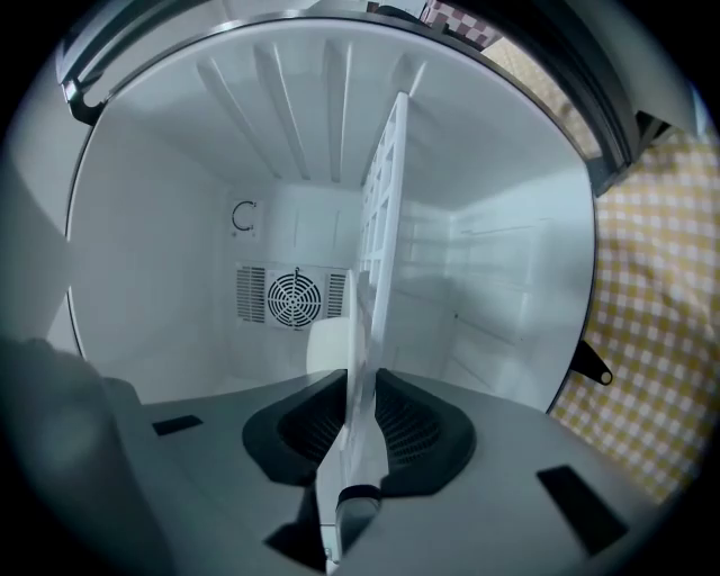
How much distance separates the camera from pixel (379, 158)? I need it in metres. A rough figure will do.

0.13 m.

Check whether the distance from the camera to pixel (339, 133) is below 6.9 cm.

No.

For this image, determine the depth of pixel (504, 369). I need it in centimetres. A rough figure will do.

15 cm.

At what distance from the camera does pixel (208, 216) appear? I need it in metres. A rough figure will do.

0.18 m.

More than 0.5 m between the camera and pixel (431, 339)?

No.

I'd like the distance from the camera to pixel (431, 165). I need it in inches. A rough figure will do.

6 in.

